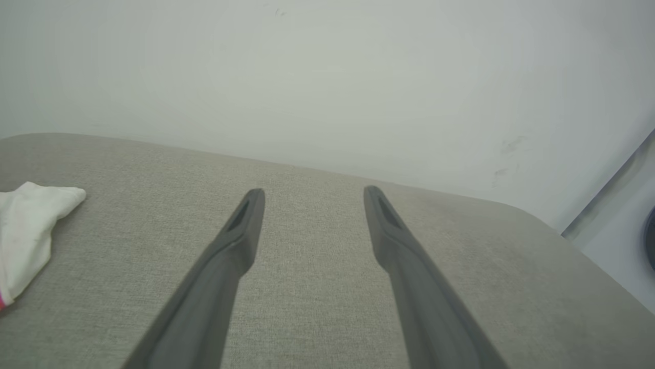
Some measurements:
The Euclidean distance from the surface at (222,251) to the surface at (145,128) measures 65 cm.
The distance between the lens and the surface at (573,35) is 62 cm.
The range from the camera to the surface at (514,171) is 81 cm.
Looking at the surface at (188,141) and the surface at (323,211), the one further back is the surface at (188,141).
